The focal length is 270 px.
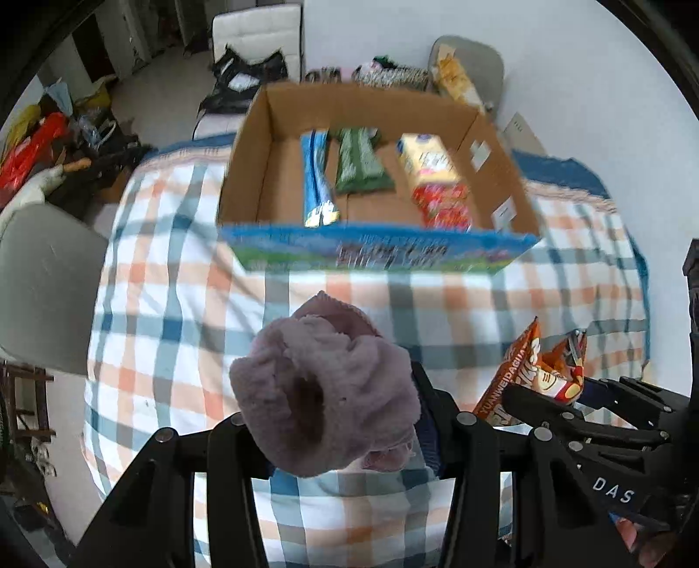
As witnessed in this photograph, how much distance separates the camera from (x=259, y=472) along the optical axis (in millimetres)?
67

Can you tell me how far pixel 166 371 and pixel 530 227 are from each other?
46.0 centimetres

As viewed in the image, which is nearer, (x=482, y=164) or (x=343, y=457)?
(x=343, y=457)

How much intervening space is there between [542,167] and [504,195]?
0.30 m

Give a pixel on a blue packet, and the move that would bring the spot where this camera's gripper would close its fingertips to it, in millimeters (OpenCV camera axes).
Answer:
(317, 184), offset (-45, -186, 214)

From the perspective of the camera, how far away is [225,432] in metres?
0.07

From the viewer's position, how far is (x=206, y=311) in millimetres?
276

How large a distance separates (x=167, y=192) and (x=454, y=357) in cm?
48.1

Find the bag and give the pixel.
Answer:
[538,371]

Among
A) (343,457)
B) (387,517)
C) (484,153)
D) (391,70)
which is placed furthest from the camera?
(391,70)

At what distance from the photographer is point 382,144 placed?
0.40m

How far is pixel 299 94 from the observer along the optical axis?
0.996 feet

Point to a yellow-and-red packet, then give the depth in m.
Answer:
(437, 180), 0.328 m

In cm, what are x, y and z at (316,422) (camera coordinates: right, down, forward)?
(-1.0, 3.8, 7.3)

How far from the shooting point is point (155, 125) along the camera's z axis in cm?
141.6

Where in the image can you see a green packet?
(358,162)

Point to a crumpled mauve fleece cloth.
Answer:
(325, 393)

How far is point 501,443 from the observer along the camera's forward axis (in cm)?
6.6

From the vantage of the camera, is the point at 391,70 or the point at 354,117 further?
the point at 391,70

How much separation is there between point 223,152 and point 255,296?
273mm

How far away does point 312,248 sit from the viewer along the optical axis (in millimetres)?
251

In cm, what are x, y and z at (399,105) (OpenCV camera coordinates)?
(7.5, -28.8, 32.8)
